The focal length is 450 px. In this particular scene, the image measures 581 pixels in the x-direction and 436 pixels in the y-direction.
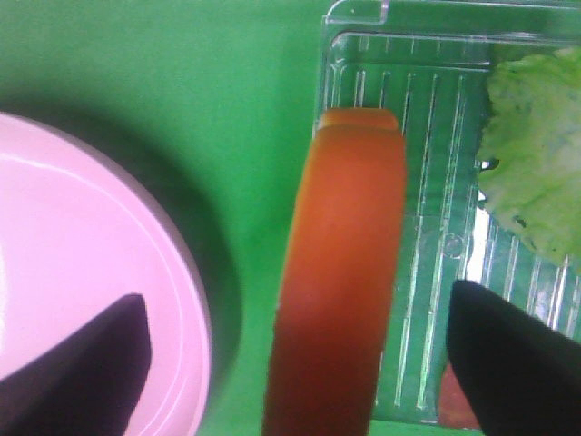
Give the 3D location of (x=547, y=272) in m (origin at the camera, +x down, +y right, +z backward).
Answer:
(0.033, 0.119, -0.212)

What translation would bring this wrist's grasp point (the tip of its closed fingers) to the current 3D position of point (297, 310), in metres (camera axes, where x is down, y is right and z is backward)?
(-0.010, 0.001, 0.033)

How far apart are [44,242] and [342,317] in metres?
0.188

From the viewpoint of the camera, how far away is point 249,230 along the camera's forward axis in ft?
0.716

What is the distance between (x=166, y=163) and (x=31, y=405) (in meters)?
0.154

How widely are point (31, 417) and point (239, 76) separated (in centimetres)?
16.5

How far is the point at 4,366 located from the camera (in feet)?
0.775

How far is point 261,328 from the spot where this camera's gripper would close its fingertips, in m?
0.113

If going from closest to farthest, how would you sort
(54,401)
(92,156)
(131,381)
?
(54,401) → (131,381) → (92,156)

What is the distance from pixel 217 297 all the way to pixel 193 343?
0.025m

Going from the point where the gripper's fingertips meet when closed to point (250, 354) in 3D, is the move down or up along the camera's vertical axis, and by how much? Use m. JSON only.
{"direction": "down", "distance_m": 0.046}

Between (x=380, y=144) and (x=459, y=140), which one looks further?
(x=459, y=140)

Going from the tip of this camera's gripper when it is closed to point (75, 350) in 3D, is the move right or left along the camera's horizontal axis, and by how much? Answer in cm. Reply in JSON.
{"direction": "left", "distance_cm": 4.2}

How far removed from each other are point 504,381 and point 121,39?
0.199 m

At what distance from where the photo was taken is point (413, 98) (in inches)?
7.99

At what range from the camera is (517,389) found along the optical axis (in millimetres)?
89

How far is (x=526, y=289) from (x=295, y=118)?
134 mm

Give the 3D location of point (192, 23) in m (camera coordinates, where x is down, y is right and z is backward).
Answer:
(-0.079, -0.044, -0.204)

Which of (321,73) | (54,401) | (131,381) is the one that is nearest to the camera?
(54,401)

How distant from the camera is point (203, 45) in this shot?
20.5 centimetres

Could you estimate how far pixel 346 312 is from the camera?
0.085m

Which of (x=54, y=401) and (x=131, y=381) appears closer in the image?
(x=54, y=401)

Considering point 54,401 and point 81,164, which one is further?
point 81,164

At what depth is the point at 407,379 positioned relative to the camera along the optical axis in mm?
226

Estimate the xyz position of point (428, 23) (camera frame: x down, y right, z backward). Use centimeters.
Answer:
(-7.6, 5.9, -19.6)

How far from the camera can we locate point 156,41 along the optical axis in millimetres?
206

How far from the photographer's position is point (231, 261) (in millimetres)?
222
